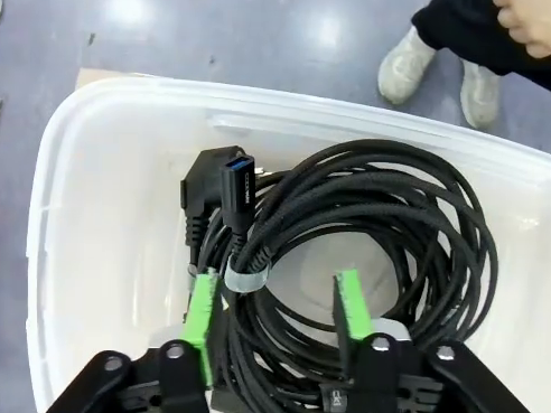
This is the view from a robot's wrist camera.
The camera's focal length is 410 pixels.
Input: Distance of the surface at (x=386, y=311) relative to the surface at (x=311, y=109)?
Output: about 170 mm
Input: Quick one: the surface at (x=386, y=311) nearer the lens than the surface at (x=467, y=281)? (Y/N)
Output: N
Input: Where along the depth axis is the surface at (x=86, y=399), counting from the camera?
Output: about 85 mm
Input: How far away does the surface at (x=409, y=363) sit from the point where this was shot?
Output: about 103 mm
Input: I want to know how far the surface at (x=533, y=143) is from the camera.
Output: about 1115 mm
Input: Which is farther from the spot the photo was taken from, the surface at (x=311, y=109) or the surface at (x=184, y=200)?
Output: the surface at (x=184, y=200)
